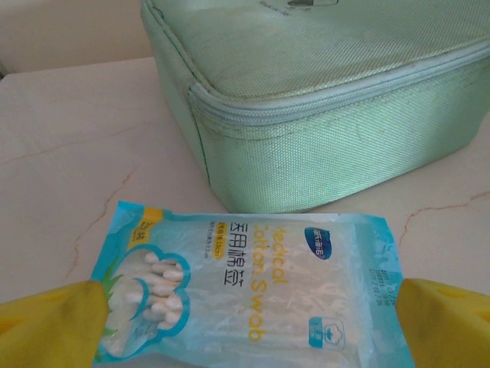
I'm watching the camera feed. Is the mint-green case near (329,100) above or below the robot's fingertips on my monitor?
above

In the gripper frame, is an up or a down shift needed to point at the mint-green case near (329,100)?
up

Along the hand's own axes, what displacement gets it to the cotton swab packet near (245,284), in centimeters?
left by 0.2; down by 4.4; forward by 5.0

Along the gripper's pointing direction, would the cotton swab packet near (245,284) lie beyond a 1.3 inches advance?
yes

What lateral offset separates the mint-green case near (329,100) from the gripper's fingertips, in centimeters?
right by 3.9

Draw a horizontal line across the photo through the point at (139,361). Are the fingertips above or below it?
above

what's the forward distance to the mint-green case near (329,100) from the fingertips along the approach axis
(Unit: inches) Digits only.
3.1

